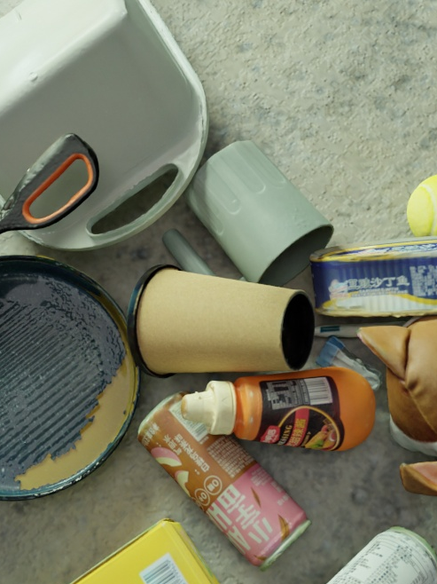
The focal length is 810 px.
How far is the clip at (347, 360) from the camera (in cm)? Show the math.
Edge pixels: (319, 352), (381, 383)
True size parallel to the image plane ≈ 5.7 cm
Size in the image = √((381 − 319)² + (383 − 352)²) = 69 px
Distance from the camera = focal length × true size ÷ size in the image = 810 × 5.7 ÷ 69 = 66.9 cm
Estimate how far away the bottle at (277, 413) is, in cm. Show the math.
Edge pixels: (180, 408), (374, 408)
True size parallel to the image plane ≈ 15.0 cm
Size in the image = 374 − 180 = 194 px
Distance from the camera = focal length × true size ÷ size in the image = 810 × 15.0 ÷ 194 = 62.6 cm
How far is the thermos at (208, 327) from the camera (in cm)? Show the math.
Edge pixels: (126, 318), (314, 318)
True size parallel to the image plane ≈ 14.7 cm
Size in the image = 314 − 126 = 188 px
Distance from the camera = focal length × true size ÷ size in the image = 810 × 14.7 ÷ 188 = 63.3 cm
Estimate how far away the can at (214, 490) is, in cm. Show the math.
Edge pixels: (155, 406), (289, 546)
True size parallel to the image plane ≈ 15.3 cm
Size in the image = √((289 − 155)² + (546 − 406)²) = 194 px
Distance from the camera = focal length × true size ÷ size in the image = 810 × 15.3 ÷ 194 = 63.9 cm
